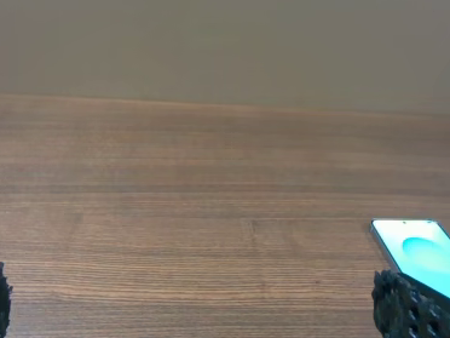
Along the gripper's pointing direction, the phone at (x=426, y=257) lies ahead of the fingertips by 201 mm.
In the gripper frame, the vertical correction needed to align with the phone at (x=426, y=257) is 166 mm down.
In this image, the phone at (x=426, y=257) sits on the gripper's right.
